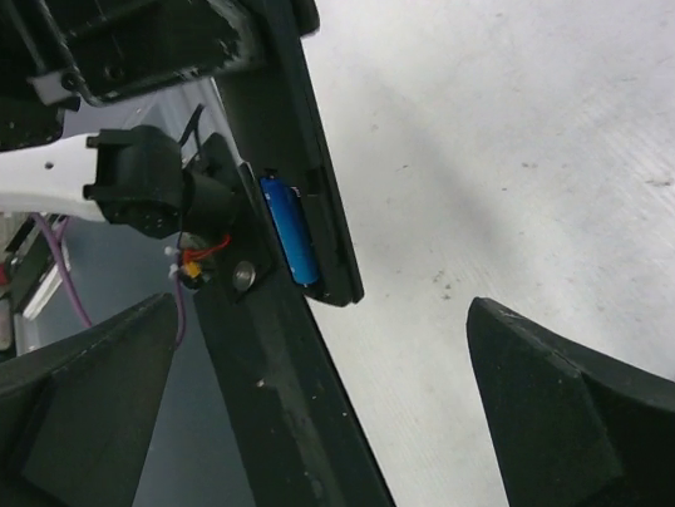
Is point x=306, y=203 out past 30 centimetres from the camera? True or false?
False.
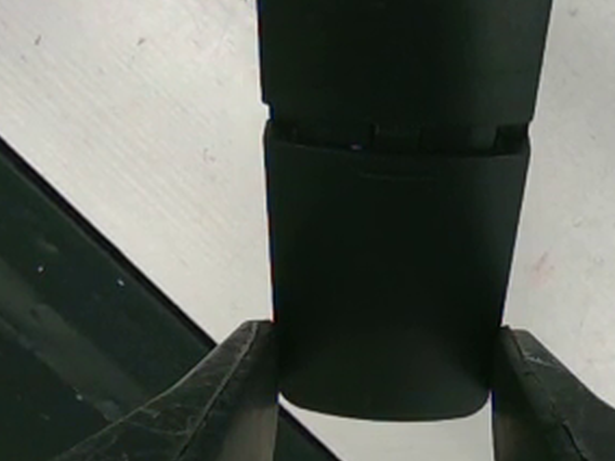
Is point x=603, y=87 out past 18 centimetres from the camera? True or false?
True.
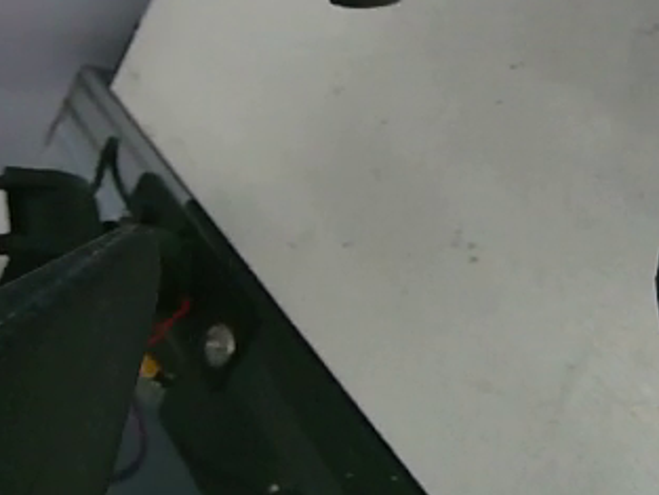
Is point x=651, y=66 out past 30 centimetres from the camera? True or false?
True.
